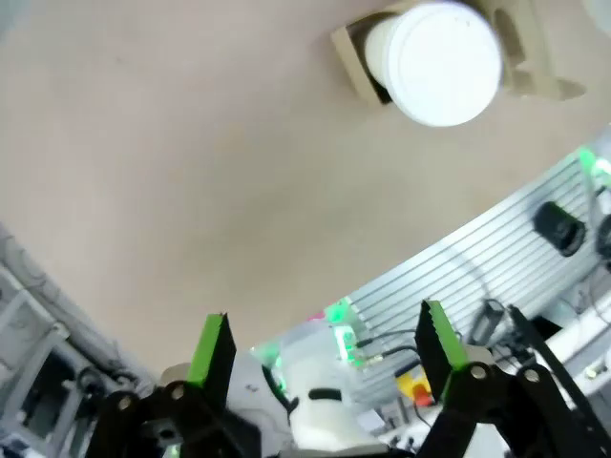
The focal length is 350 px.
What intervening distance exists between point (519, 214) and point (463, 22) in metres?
0.570

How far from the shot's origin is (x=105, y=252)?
437 mm

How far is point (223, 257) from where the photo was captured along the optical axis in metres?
0.453

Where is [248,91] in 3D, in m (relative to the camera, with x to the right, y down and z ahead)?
(-0.063, -0.159, 0.360)

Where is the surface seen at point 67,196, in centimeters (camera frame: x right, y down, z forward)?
(-32.5, -5.2, 39.4)

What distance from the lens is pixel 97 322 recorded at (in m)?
0.493

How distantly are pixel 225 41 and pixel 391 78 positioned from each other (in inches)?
8.71

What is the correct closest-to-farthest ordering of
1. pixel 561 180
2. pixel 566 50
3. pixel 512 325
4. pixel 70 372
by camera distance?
pixel 566 50
pixel 561 180
pixel 512 325
pixel 70 372

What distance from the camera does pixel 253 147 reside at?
390 mm

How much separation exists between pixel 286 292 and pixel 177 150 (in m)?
0.245

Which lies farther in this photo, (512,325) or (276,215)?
(512,325)

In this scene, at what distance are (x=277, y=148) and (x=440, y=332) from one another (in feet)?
1.045

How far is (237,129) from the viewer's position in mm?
378

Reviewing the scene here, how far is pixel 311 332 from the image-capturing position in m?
0.682

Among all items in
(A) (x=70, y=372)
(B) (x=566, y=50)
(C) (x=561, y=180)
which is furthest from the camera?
(A) (x=70, y=372)

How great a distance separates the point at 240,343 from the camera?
529 mm

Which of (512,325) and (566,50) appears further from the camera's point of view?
(512,325)

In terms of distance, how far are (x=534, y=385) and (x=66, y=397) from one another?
226.0 centimetres

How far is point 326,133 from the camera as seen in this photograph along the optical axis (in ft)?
1.274

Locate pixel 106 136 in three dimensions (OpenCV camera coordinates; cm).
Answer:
(-24.4, -11.9, 36.6)

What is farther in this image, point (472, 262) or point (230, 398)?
point (230, 398)

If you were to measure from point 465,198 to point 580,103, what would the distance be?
0.256 m

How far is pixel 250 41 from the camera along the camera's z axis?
0.334 m
